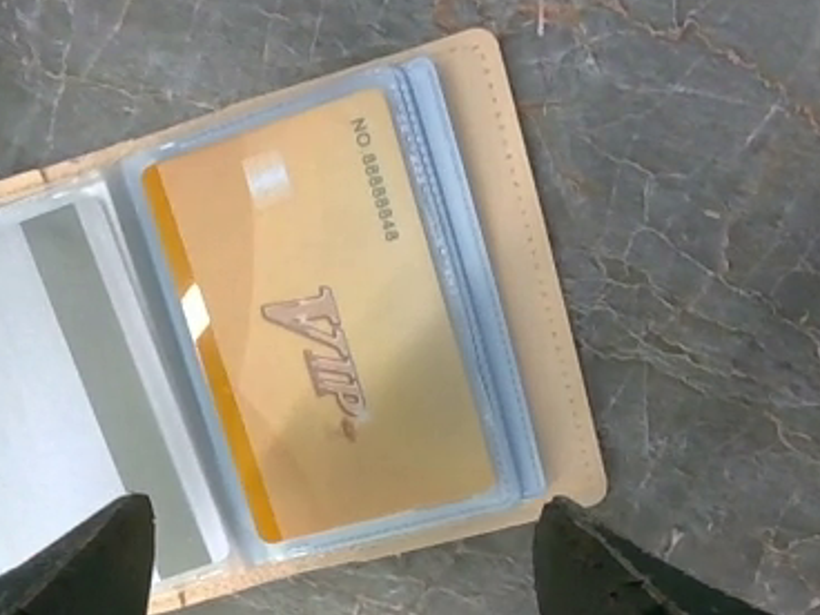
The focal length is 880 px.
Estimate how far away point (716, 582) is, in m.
0.20
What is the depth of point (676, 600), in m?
0.10
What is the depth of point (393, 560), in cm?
20.4
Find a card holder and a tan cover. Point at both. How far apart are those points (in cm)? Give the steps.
Card holder: at (275, 315), depth: about 18.9 cm
Tan cover: at (469, 59), depth: about 18.2 cm
Offset in the image plane: about 6.7 cm
Depth offset = 18.9 - 18.2 = 0.7 cm
Distance = sqrt(offset in the image plane^2 + depth offset^2) = sqrt(6.7^2 + 0.7^2) = 6.7 cm
